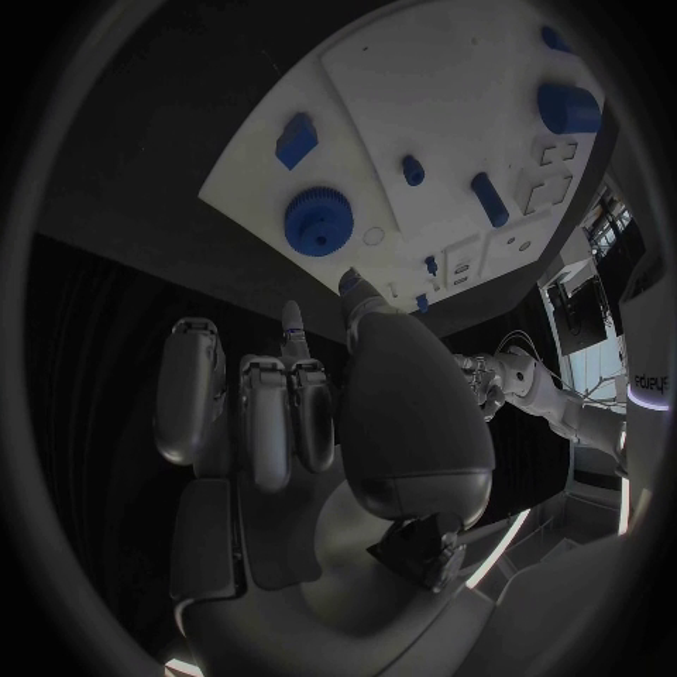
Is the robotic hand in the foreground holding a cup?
No, the robotic hand is not holding a cup.
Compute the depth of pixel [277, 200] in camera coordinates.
134 millimetres
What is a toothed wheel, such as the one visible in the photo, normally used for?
It is normally used to transmit rotational motion between parts of a machine.
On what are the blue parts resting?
On a white board
